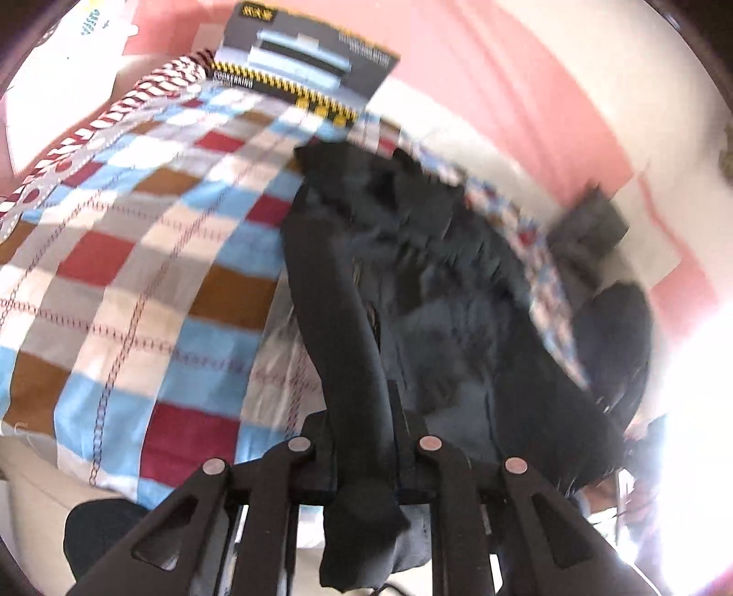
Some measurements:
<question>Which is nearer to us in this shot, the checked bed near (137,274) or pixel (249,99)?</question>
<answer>The checked bed near (137,274).</answer>
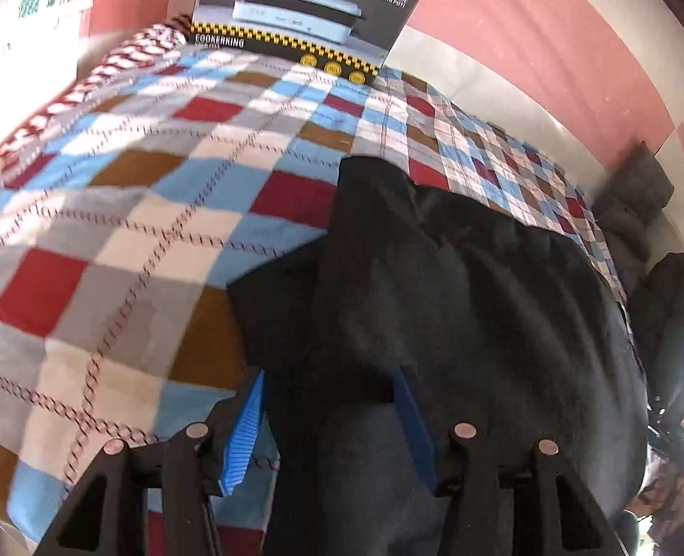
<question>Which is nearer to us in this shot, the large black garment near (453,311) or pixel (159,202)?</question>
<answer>The large black garment near (453,311).</answer>
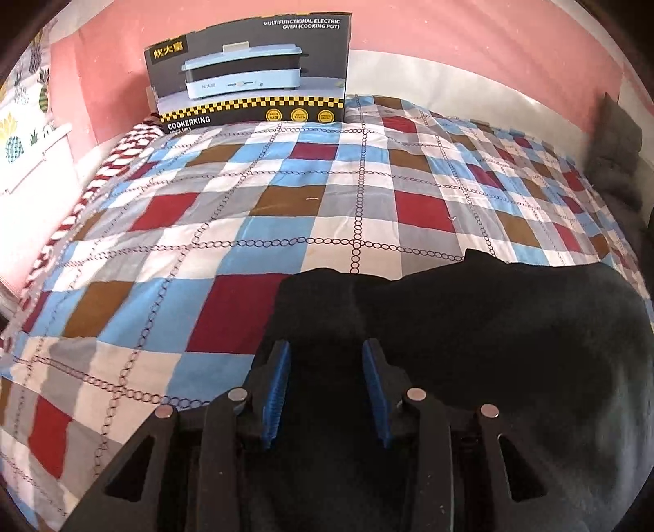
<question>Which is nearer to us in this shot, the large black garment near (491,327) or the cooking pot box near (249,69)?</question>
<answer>The large black garment.</answer>
